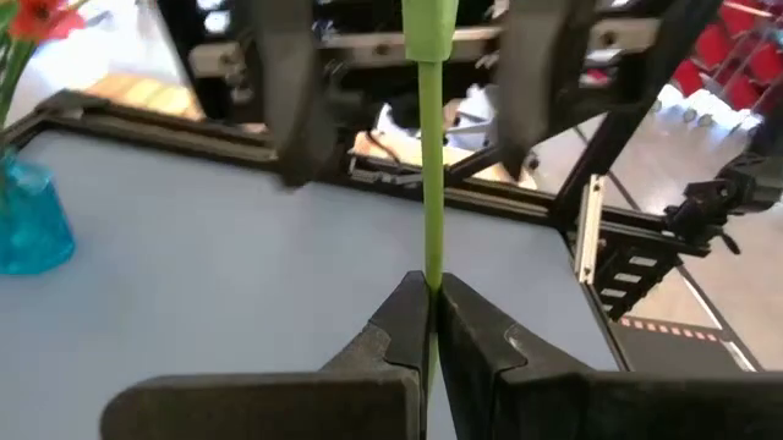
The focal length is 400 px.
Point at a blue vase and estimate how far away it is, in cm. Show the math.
Position in the image: (37, 237)
Endpoints: (37, 165), (37, 273)
Apparent size = 273 - 165 = 108 px
Real size: about 9.9 cm
Distance from the camera = focal length * real size / apparent size = 400 * 9.9 / 108 = 36.7 cm
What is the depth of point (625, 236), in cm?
62.8
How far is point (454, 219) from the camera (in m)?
0.58
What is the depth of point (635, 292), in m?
0.70
